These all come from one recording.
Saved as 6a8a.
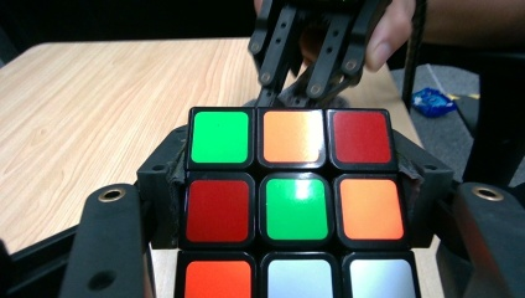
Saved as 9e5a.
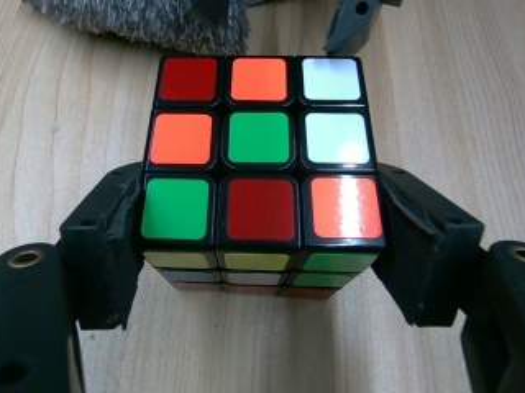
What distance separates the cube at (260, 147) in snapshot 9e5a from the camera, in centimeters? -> around 7.8 cm
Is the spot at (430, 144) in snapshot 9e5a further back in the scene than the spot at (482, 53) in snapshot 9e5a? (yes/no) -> no
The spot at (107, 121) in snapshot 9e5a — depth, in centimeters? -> around 15.4 cm
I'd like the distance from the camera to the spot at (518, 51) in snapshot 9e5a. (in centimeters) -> around 18.2 cm
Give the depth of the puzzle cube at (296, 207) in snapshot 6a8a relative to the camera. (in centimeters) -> around 7.7 cm
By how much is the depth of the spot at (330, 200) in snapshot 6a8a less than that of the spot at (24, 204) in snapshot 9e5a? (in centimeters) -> 5.9 cm
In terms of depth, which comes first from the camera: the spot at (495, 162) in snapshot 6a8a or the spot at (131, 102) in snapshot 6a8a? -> the spot at (131, 102) in snapshot 6a8a
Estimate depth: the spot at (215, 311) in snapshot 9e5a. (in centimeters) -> around 12.3 cm
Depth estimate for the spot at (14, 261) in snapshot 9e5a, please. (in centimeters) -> around 5.6 cm
